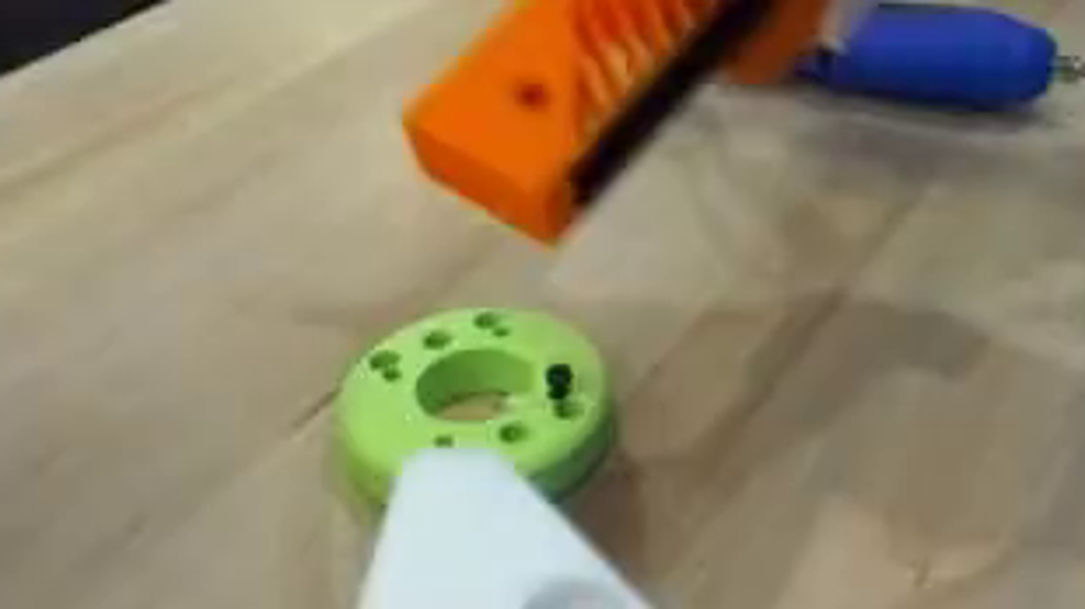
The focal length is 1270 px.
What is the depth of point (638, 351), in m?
0.464
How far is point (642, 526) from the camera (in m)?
0.394
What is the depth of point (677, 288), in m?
0.496
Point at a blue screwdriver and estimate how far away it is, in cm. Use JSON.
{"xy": [936, 54], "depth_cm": 59.4}
